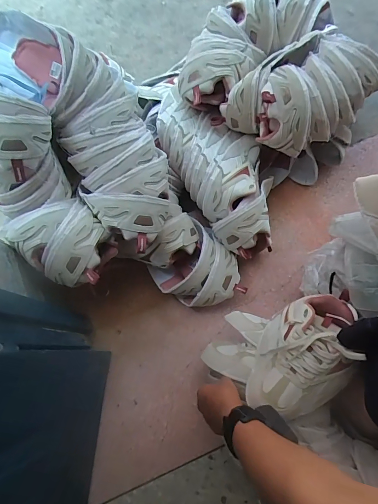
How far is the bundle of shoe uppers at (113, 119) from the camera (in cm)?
54.3
